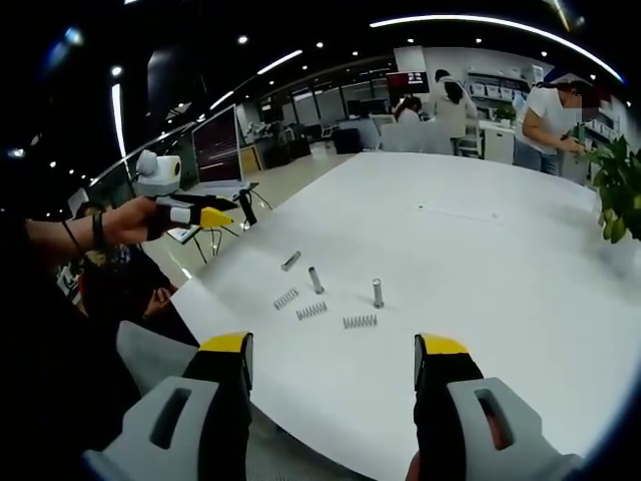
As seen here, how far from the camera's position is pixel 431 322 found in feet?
0.92

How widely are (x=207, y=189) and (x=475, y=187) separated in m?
0.94

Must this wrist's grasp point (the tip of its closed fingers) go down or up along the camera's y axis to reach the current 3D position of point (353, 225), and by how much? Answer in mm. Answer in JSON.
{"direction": "up", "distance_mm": 111}

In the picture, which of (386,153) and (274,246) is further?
(386,153)

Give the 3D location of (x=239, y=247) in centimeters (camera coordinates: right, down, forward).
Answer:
(-26.3, 0.6, 58.9)

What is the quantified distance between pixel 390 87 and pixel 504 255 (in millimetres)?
3414

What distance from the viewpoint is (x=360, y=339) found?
0.29 m

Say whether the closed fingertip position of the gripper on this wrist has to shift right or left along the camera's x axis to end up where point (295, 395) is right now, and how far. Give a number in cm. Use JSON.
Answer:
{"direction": "left", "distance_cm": 4.9}

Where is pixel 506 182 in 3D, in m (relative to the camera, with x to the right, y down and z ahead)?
(0.672, -0.236, 0.566)

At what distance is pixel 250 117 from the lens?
4.77 metres

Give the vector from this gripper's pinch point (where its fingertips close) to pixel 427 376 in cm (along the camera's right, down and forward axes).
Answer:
(3.6, -0.8, -5.8)

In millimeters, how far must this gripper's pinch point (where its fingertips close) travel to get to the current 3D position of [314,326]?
215

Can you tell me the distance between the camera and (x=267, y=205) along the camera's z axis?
2.96m

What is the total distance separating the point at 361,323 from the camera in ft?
1.02

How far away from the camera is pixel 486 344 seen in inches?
8.54

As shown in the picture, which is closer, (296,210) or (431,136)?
(296,210)

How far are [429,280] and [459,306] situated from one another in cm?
7.7

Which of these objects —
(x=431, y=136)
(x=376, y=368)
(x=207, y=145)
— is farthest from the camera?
(x=431, y=136)

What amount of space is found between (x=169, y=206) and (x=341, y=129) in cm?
470.4

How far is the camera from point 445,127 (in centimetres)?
103.0

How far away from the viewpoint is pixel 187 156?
14.530ft

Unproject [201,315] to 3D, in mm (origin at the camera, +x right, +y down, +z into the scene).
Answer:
(-282, 156, 392)

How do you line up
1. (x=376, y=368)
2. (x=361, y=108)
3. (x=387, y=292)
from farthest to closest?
(x=361, y=108), (x=387, y=292), (x=376, y=368)

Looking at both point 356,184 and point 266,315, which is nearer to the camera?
point 266,315

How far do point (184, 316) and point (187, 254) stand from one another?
2568mm

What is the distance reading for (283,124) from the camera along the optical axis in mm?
4865

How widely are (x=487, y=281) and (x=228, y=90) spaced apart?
648.6cm
